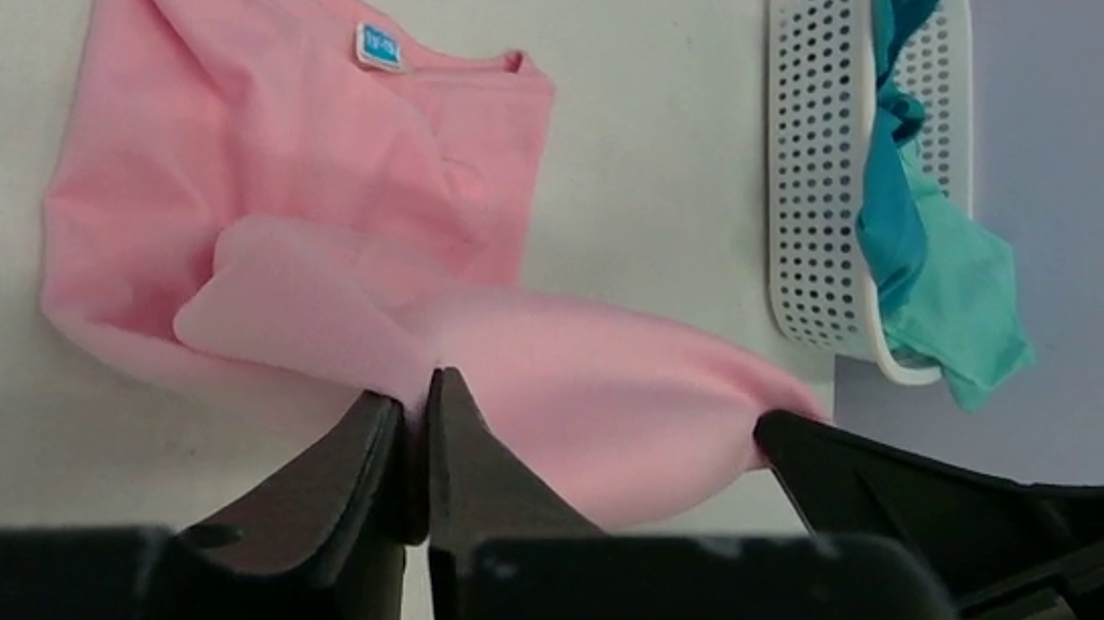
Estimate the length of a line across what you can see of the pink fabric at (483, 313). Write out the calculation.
True size ~ 26.4 cm
Opposite edges: (83, 62), (737, 473)
Size in pixels = sqrt((737 - 83)**2 + (473 - 62)**2) = 772 px
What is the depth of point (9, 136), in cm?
25.6
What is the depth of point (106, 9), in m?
0.275
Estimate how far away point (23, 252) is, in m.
0.259
